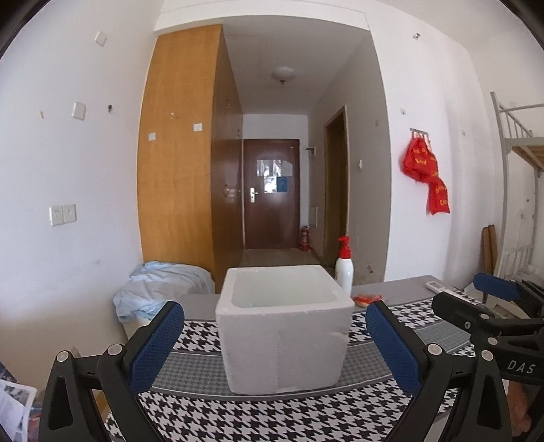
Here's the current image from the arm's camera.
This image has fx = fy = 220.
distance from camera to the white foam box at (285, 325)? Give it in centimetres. 24.2 cm
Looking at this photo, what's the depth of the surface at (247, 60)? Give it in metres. 1.936 m
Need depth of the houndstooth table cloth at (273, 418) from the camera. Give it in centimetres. 21.1 cm
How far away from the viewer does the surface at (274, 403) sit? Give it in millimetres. 242 mm
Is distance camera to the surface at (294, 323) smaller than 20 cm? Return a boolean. false
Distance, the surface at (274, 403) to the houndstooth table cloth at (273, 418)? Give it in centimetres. 3.1 cm
